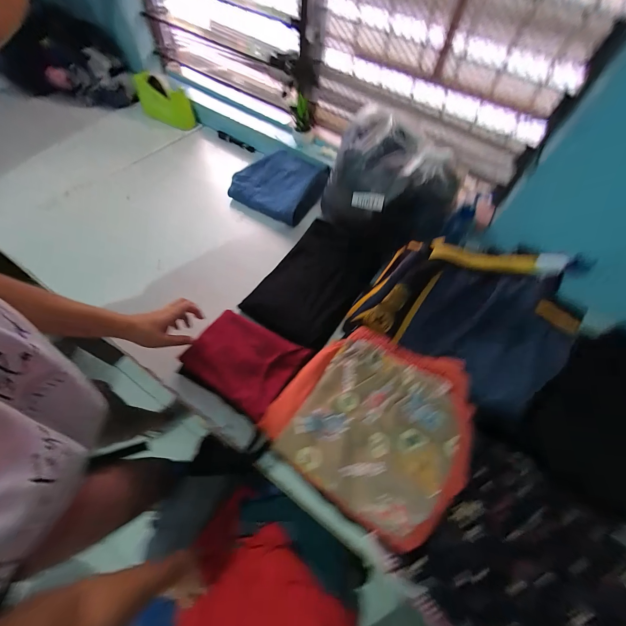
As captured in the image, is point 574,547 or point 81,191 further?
point 81,191

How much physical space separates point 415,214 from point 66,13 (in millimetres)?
1223

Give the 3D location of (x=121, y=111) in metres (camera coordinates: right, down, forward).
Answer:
(-0.652, -0.686, 0.922)

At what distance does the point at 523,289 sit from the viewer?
0.366 m

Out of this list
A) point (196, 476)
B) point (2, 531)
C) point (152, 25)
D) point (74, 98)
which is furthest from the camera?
point (74, 98)

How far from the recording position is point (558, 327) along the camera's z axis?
0.374 metres

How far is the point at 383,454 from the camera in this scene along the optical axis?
309 mm

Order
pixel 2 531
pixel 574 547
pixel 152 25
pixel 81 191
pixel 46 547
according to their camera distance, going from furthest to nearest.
1. pixel 152 25
2. pixel 81 191
3. pixel 46 547
4. pixel 574 547
5. pixel 2 531

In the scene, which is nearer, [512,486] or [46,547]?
[512,486]

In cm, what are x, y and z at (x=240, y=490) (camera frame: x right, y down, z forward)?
(-15.9, 38.7, 59.1)

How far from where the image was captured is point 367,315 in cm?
42.7

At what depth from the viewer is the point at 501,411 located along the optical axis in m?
0.370

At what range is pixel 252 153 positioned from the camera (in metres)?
0.876

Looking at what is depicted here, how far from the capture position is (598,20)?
55.3 cm

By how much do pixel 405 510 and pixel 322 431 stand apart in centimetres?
11.9

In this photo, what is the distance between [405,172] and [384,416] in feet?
1.499

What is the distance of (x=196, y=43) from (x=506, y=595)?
1.611 meters

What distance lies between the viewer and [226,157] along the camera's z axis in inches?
35.17

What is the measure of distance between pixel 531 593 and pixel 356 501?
185 millimetres

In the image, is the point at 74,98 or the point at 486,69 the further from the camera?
the point at 74,98

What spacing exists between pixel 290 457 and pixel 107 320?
1.089ft

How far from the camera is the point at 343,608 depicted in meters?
0.512

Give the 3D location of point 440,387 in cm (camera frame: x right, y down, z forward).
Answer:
(14.3, 8.3, 30.4)
